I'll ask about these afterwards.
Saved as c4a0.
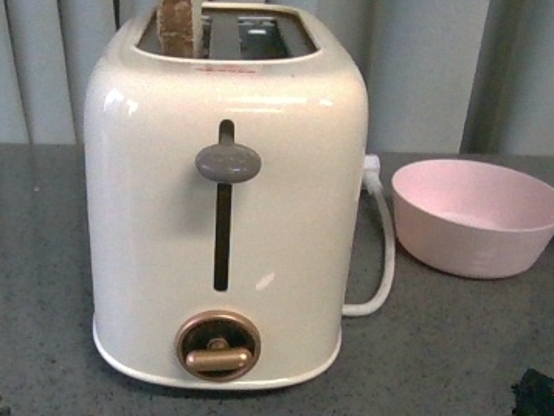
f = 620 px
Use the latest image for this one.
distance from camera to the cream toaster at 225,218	255mm
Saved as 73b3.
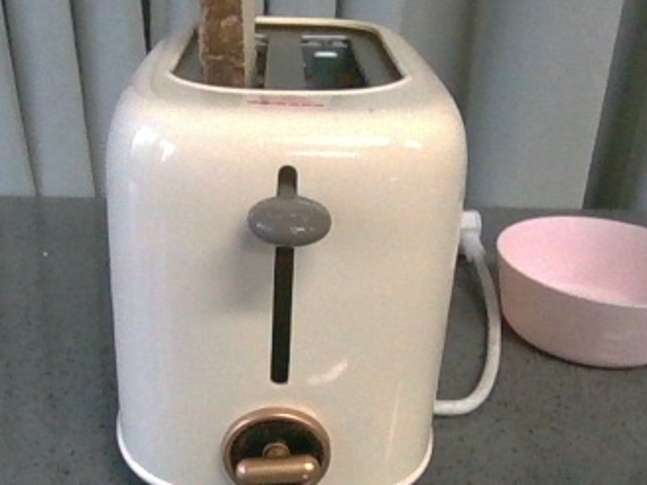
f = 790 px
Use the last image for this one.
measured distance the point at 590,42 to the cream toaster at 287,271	439mm
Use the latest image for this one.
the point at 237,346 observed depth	265mm
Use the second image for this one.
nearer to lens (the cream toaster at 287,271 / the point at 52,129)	the cream toaster at 287,271
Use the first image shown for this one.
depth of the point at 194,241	261mm
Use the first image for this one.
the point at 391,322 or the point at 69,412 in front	the point at 69,412
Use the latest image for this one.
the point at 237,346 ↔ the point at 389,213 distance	67mm
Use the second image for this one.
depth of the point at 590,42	610mm
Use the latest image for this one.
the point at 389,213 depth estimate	256mm
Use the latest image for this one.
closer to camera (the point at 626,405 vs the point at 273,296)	the point at 273,296
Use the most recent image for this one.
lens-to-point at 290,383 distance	273mm
